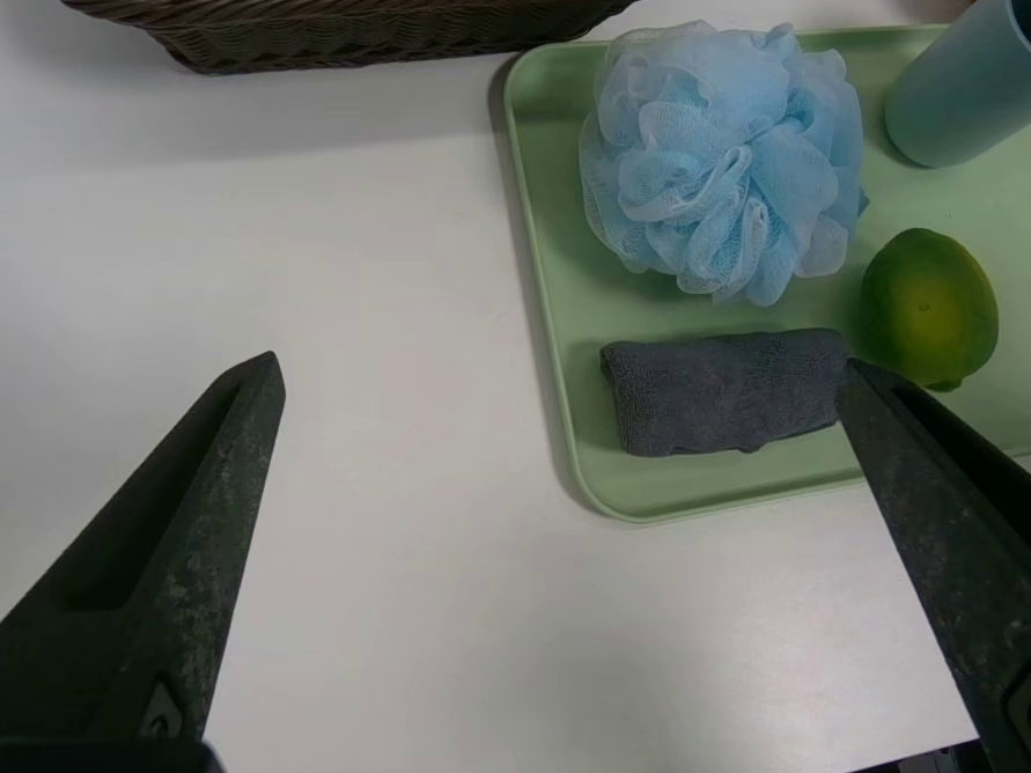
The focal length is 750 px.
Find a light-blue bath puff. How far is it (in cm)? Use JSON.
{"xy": [720, 159], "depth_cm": 31.5}
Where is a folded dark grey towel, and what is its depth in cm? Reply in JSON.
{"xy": [727, 390], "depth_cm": 34.8}
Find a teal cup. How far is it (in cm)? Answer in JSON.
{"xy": [1008, 76], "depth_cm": 36.4}
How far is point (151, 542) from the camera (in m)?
0.08
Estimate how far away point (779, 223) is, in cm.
32.5
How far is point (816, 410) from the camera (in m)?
0.36
